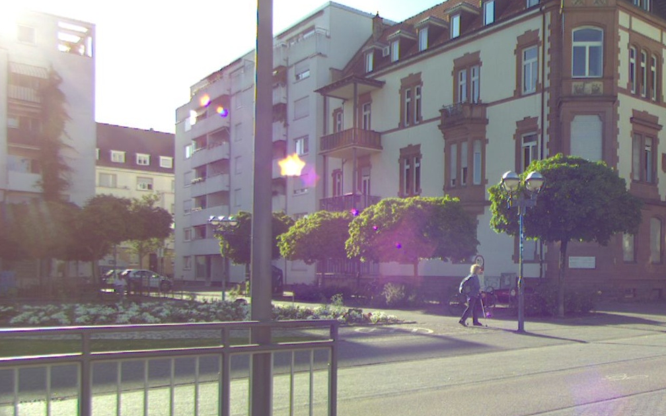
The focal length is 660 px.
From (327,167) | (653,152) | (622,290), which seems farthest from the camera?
(327,167)

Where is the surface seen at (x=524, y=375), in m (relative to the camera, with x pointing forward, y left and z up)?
(8.14, -2.48, -2.09)

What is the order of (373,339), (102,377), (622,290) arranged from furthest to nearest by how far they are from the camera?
(622,290)
(373,339)
(102,377)

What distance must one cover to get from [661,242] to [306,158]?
26742 millimetres

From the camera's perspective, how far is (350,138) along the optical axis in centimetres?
4065

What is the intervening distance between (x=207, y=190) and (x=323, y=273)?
25.1 metres

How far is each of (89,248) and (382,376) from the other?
26437mm

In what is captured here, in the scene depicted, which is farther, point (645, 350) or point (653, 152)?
point (653, 152)

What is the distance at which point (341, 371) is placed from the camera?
9.65m

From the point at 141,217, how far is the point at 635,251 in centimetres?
2339

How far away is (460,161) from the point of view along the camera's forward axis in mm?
34124

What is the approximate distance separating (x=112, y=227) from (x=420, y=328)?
61.6 feet

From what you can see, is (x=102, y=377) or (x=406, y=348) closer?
(x=102, y=377)

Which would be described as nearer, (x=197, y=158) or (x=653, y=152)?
(x=653, y=152)

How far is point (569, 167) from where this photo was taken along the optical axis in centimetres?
1975

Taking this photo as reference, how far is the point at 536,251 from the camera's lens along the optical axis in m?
29.8

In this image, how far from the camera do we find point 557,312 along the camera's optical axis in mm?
20944

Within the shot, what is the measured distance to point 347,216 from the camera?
3396cm

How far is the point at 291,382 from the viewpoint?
856 centimetres

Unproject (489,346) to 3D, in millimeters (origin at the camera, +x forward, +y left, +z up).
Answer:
(12511, -3089, -2622)

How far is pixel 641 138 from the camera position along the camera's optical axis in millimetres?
30079

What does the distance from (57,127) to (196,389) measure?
150ft

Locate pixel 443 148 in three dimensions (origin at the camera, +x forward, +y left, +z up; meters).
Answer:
(36.17, -6.15, 3.16)
